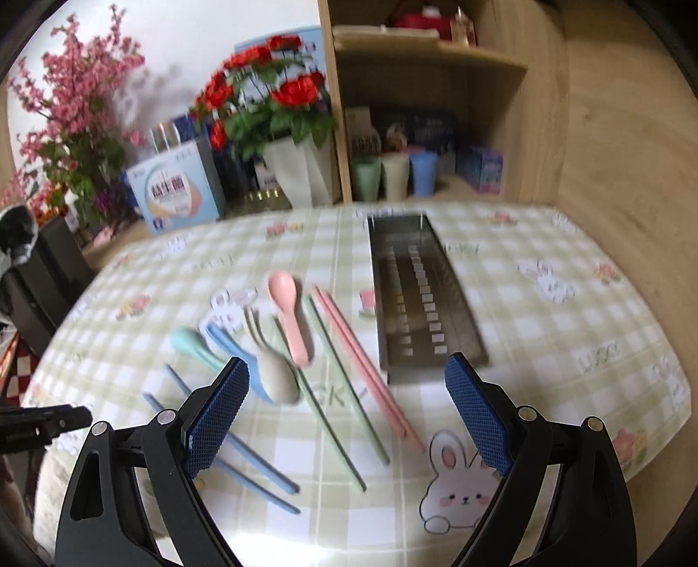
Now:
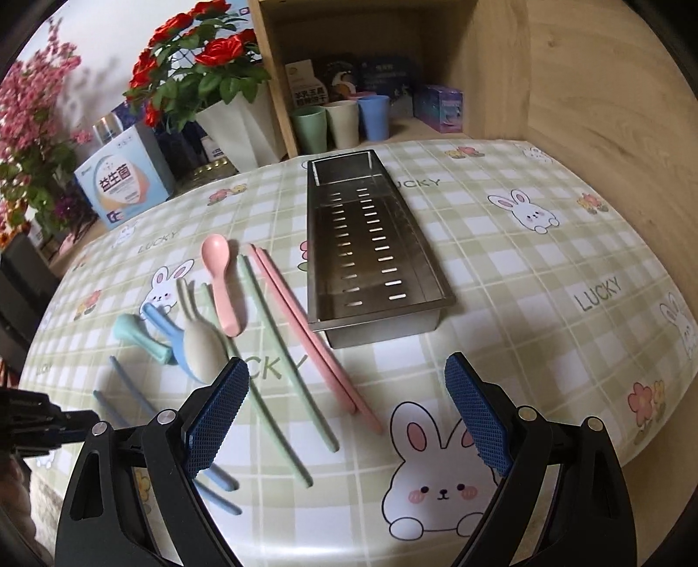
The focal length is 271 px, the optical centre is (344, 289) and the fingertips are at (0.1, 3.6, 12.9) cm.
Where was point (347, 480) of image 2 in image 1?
[394, 488]
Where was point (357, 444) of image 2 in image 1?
[403, 460]
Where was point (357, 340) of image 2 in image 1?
[409, 382]
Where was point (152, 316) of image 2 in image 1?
[217, 336]
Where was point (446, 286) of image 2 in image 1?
[479, 344]
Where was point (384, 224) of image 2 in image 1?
[431, 283]
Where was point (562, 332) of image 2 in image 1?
[565, 387]
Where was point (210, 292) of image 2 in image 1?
[278, 324]
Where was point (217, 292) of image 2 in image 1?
[288, 326]
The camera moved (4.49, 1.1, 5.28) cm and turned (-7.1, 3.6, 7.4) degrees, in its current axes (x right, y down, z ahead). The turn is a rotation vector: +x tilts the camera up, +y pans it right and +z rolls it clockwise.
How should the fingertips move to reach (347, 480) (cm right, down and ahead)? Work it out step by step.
In image 1: (394, 488)
Lens distortion: too large to triangulate
Depth ~ 13.7 cm
Right of the camera ~ 0.2 cm
Down from the camera ~ 11.8 cm
From the fingertips = (right, down, depth) - fingertips = (0.2, 11.8, 13.7) - (0.1, 3.6, 12.9) = (0.1, 8.2, 0.8) cm
Is that point where the fingertips would close? no
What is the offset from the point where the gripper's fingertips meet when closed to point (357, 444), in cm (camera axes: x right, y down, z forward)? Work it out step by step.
In image 1: (403, 460)
Lens distortion: too large to triangulate
Depth ~ 15.2 cm
Right of the camera ~ 0.8 cm
Down from the camera ~ 9.9 cm
From the fingertips = (right, down, depth) - fingertips = (0.8, 9.9, 15.2) - (0.1, 3.6, 12.9) = (0.7, 6.3, 2.3) cm
Is that point where the fingertips would close? no
